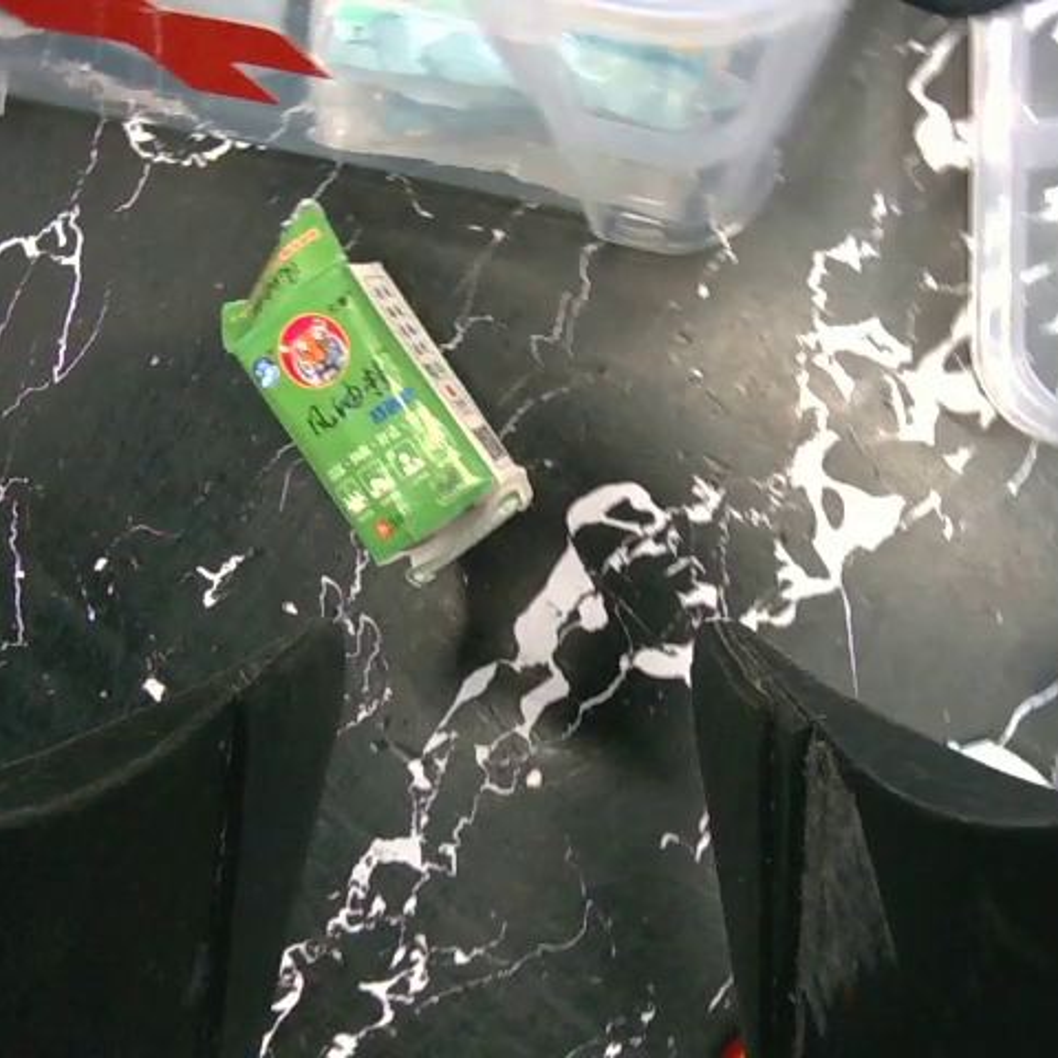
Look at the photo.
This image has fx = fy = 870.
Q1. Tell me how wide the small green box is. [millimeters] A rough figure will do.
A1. 37 mm.

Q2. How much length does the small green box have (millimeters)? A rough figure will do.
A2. 74 mm.

